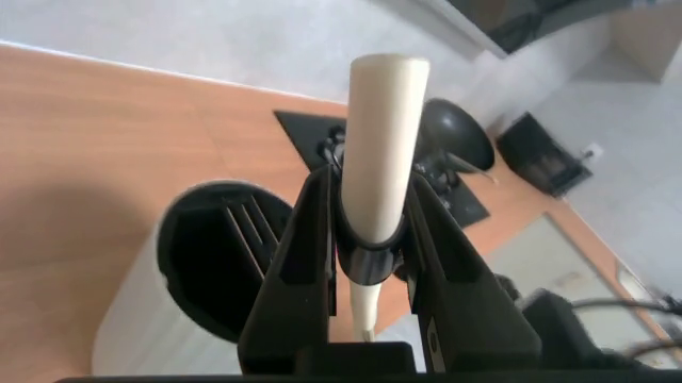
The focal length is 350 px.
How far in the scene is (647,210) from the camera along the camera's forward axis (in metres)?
1.416

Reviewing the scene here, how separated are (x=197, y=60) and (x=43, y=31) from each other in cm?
22.1

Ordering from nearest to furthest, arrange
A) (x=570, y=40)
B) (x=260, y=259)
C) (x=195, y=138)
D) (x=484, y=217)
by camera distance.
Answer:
(x=260, y=259)
(x=195, y=138)
(x=484, y=217)
(x=570, y=40)

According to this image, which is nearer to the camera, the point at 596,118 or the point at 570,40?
the point at 570,40

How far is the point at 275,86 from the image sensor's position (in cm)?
78.2

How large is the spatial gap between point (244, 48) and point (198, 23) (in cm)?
10.5

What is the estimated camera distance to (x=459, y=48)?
1.012 meters

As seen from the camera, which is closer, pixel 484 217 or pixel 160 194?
pixel 160 194

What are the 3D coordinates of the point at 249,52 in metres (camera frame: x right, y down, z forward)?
(-0.179, -0.285, 0.686)

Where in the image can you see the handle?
(385, 127)

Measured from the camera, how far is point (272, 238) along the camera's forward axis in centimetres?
24.6

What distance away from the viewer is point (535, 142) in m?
1.510

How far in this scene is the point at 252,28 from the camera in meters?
0.641

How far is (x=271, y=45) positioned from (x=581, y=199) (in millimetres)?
1553

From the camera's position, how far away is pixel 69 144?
397 millimetres

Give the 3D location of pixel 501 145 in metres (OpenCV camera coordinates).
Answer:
(0.762, -0.233, 1.603)

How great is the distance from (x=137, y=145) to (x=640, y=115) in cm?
199.8

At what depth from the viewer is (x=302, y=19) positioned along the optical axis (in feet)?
2.244
